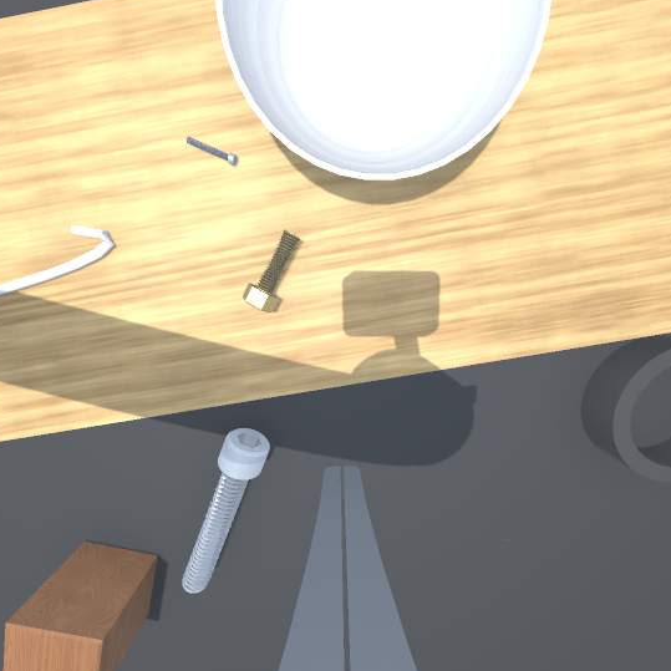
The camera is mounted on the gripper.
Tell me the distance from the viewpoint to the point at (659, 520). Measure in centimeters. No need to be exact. about 23 centimeters
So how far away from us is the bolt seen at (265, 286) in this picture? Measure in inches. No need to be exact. about 7 inches
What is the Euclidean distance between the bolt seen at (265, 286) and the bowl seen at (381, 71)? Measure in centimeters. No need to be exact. about 14 centimeters
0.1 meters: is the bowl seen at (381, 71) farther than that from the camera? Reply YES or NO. YES
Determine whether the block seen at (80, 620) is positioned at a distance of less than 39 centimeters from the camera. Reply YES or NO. YES
